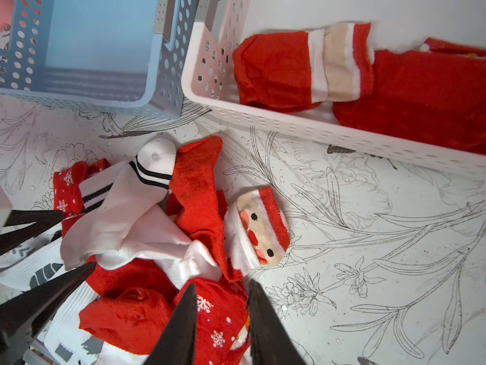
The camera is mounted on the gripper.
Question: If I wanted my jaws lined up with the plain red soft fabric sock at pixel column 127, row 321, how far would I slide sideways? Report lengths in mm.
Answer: left: 96

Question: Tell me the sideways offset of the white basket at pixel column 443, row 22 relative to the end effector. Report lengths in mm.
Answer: right: 212

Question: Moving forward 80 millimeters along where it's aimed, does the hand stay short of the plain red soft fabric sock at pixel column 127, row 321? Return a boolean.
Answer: false

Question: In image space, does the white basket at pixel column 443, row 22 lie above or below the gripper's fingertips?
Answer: above

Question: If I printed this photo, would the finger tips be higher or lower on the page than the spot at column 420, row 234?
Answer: lower

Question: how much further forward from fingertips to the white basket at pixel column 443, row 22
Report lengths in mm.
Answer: 179

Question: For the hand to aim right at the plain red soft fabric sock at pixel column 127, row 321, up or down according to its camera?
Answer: down

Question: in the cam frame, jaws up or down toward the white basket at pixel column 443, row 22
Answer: up

